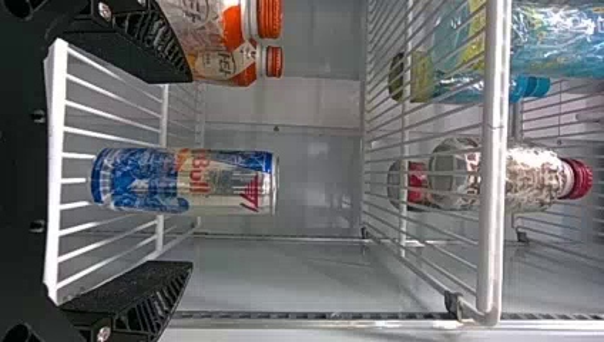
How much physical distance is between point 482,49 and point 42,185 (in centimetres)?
30.0

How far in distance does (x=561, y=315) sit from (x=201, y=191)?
30.3cm

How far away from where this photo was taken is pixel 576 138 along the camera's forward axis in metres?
0.550

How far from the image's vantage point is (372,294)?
0.291 metres

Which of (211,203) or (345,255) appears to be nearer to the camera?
(211,203)

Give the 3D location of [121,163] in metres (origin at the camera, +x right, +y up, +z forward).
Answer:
(-0.136, 0.005, 0.226)

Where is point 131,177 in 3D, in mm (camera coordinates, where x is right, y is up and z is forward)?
(-128, -6, 224)

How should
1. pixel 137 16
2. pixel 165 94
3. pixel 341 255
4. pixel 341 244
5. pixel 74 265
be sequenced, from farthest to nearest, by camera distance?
pixel 341 244 → pixel 341 255 → pixel 165 94 → pixel 74 265 → pixel 137 16

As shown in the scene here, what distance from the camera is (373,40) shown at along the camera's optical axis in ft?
1.657

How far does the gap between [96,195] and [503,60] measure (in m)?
0.300

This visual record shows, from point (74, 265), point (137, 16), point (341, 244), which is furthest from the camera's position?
point (341, 244)

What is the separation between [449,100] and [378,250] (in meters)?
0.232

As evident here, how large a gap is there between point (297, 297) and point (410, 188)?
0.163 m

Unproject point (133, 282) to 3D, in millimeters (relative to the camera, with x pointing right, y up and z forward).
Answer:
(-84, -55, 148)

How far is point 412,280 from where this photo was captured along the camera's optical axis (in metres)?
0.335

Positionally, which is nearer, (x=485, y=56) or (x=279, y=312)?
(x=485, y=56)

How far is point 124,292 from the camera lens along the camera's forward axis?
136 millimetres

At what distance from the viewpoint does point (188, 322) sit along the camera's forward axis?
22.3 centimetres

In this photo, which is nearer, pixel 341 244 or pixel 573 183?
pixel 573 183

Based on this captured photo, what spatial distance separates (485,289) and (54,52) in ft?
1.000

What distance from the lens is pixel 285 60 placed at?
0.536 m

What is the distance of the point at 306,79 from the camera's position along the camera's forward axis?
0.530 meters

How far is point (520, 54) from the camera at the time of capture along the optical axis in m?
0.259
